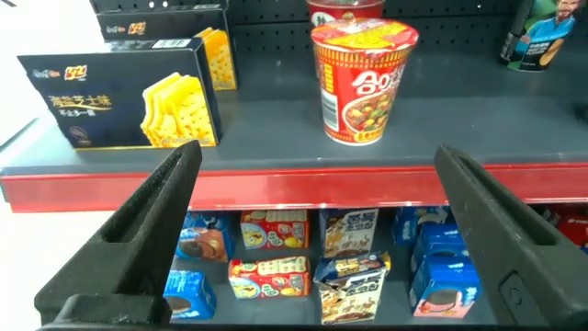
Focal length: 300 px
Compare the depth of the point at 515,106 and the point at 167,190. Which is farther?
the point at 515,106
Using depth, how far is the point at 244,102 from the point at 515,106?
0.338 meters
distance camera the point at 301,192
0.295 meters
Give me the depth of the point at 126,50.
0.262 meters
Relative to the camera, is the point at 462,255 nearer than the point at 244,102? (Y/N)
N
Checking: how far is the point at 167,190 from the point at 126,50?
0.224 meters
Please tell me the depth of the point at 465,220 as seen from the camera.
0.103 meters
